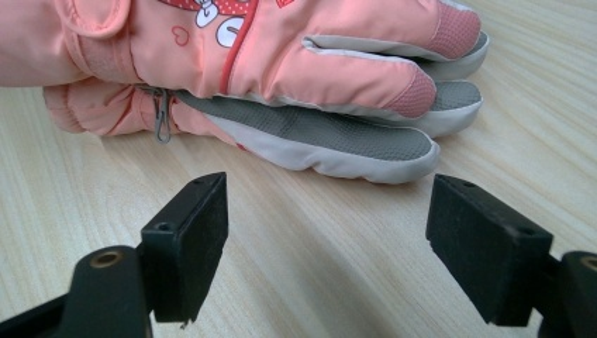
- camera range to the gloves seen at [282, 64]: 4.7 inches.
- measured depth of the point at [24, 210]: 6.4 inches.
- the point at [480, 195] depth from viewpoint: 2.9 inches.
